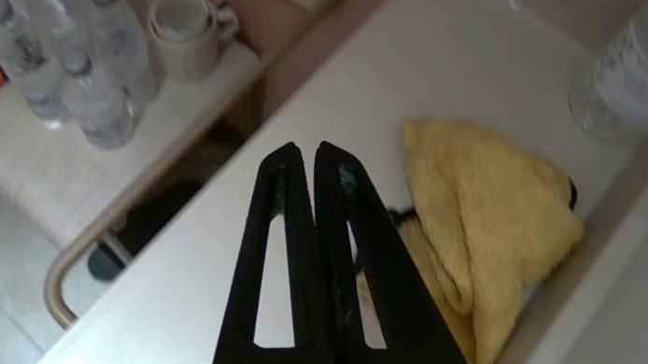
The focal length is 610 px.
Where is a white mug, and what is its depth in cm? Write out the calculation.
Position in the image: (193, 22)
Opposite edges: (154, 43), (236, 17)
Apparent span = √((236 - 154)² + (43 - 17)²) = 86 px
Physical span ≈ 12.9 cm
Distance from the camera = focal length · physical span / apparent span = 610 · 12.9 / 86 = 91.5 cm
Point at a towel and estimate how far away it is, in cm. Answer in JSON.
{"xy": [492, 231], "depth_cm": 37.0}
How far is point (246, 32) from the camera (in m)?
0.941
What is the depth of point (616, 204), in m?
0.408
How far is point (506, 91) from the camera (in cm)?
47.1
